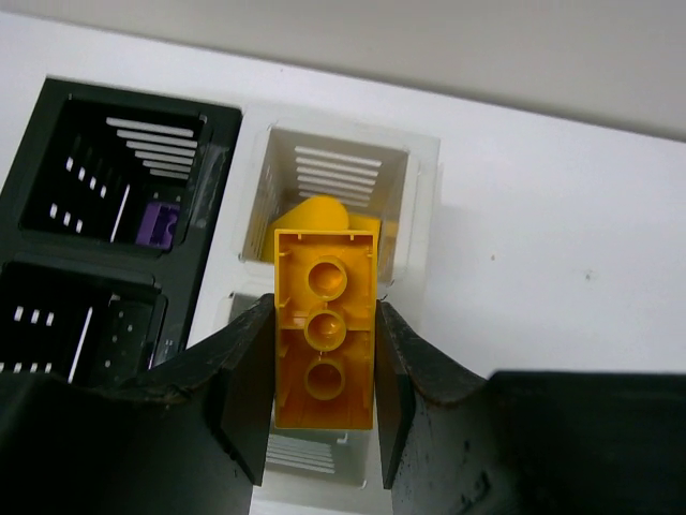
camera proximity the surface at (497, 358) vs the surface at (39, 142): the surface at (39, 142)
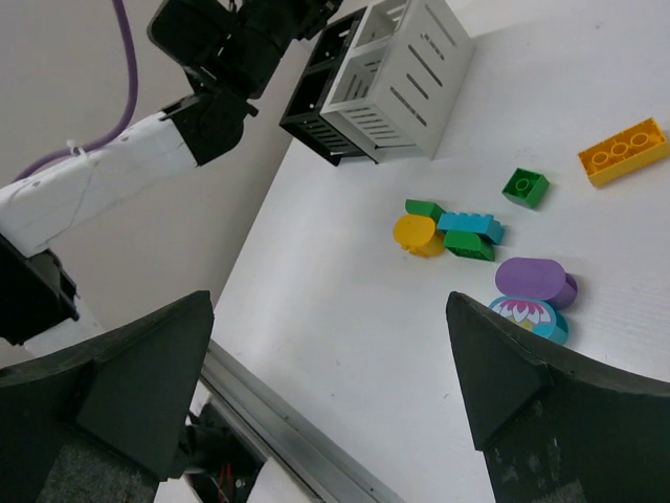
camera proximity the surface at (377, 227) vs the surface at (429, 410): the surface at (429, 410)
